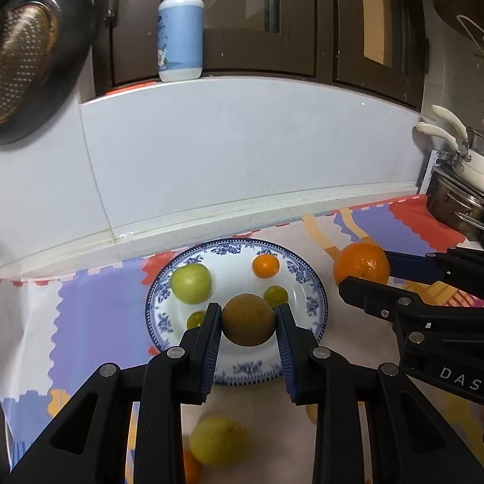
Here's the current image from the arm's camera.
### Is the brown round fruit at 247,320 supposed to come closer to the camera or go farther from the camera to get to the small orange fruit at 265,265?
Farther

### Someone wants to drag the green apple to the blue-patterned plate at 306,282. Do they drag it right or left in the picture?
Right

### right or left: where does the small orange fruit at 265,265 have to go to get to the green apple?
Left

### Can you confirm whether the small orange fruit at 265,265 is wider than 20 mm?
Yes

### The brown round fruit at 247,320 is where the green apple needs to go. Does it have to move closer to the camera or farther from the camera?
Closer

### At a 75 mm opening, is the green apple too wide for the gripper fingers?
No

